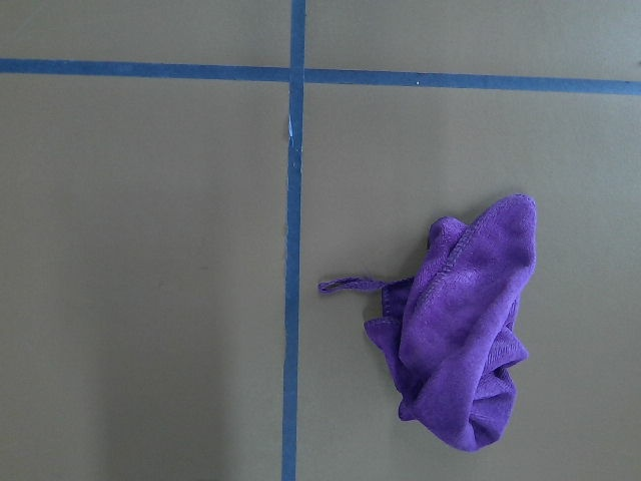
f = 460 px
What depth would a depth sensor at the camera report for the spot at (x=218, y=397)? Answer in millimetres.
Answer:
327
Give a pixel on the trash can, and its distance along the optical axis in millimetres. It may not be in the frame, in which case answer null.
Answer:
null
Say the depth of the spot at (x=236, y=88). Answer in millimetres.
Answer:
327
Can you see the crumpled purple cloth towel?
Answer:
Yes
